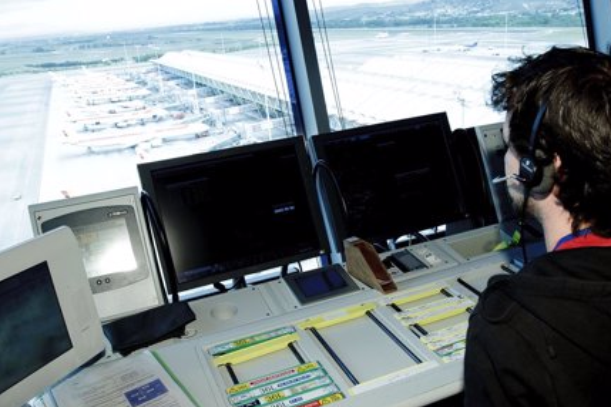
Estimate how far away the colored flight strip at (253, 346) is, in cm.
168.1
